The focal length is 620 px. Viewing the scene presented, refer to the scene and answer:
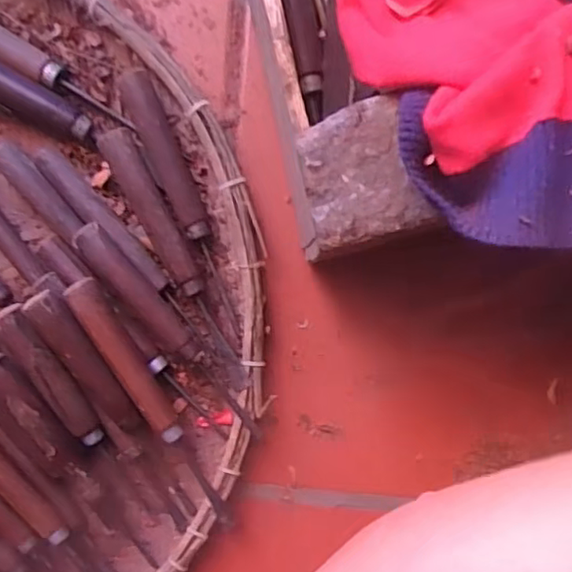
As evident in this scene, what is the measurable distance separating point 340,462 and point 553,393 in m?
0.15

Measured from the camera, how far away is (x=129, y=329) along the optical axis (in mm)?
405

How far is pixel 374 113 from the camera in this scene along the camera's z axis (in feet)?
1.00

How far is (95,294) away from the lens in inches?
15.35

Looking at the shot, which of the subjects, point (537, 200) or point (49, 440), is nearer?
point (537, 200)

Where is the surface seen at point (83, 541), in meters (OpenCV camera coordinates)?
(-0.144, 0.182, 0.409)

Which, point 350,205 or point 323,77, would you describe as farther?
point 323,77

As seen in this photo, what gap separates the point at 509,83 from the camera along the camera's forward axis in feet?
0.90

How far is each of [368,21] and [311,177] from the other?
7.2cm

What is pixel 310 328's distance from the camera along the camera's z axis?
43.5cm

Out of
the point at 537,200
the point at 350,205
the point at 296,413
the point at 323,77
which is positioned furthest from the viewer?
the point at 296,413

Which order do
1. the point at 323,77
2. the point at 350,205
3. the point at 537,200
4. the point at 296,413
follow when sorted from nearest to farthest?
the point at 537,200 → the point at 350,205 → the point at 323,77 → the point at 296,413

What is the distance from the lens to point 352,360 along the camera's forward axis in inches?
17.08

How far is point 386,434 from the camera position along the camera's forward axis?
0.43m

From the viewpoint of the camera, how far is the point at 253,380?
1.349 ft

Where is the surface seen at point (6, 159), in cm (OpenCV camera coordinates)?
(-18.0, -7.9, 40.6)

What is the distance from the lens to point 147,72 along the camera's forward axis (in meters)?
0.42

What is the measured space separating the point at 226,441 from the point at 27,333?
0.15m

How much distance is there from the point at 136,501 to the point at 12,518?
0.09m

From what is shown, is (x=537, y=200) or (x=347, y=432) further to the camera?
(x=347, y=432)

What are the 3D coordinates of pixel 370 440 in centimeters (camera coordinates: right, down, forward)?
(5.9, 11.0, 43.3)

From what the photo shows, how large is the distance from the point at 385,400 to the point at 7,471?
261 mm

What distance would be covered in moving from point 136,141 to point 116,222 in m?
0.05
